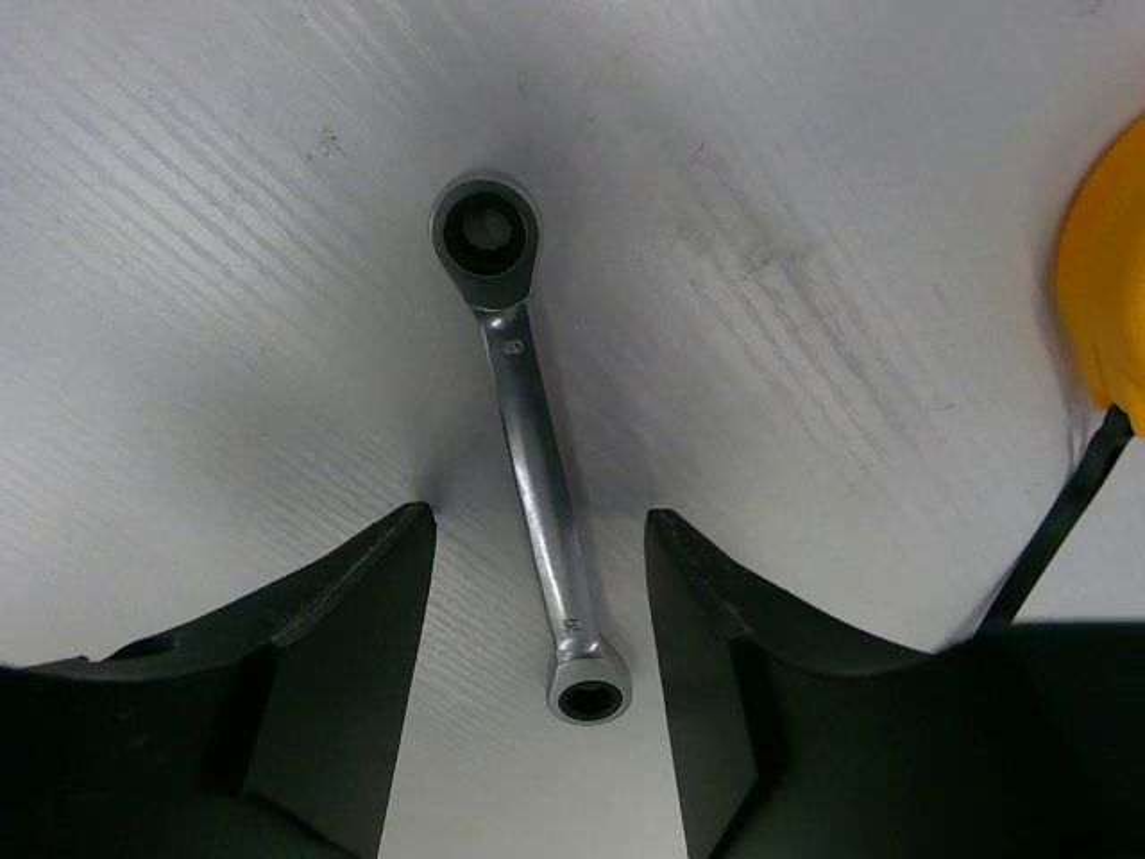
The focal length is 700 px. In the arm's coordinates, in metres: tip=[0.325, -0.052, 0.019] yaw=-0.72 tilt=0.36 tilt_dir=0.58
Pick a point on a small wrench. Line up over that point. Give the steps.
Small wrench: pixel (483, 224)
Going straight down, the gripper lands at: (539, 519)
Offset right in the image: about -0.008 m
Offset up in the image: about 0.062 m
Image right, in the arm's axes = (cos(yaw), sin(yaw)) = (cos(-0.72), sin(-0.72)) = (0.752, -0.659)
Image up, in the arm's axes = (-sin(yaw), cos(yaw)) = (0.659, 0.752)
Move = offset right * image right + offset up * image up = -0.008 * (0.752, -0.659) + 0.062 * (0.659, 0.752) = (0.035, 0.052) m
New position = tip + move = (0.325, -0.052) + (0.035, 0.052) = (0.360, 0.000) m
Length of the move = sqrt(0.035^2 + 0.052^2) = 0.063 m
Lined up before moving (within 0.02 m)? 0.063 >= 0.02, so no
